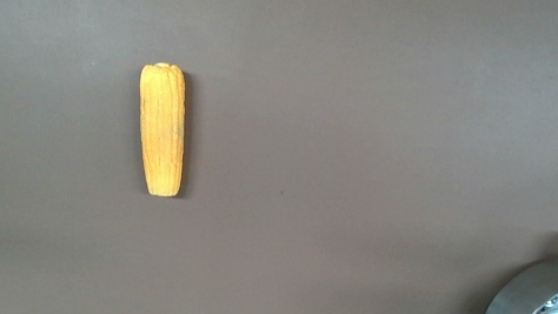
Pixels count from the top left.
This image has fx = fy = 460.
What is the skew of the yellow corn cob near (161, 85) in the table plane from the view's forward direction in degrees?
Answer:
about 5 deg
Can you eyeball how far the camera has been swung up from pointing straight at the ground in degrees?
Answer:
about 5 deg
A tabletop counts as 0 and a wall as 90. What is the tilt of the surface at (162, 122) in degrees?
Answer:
about 6 deg
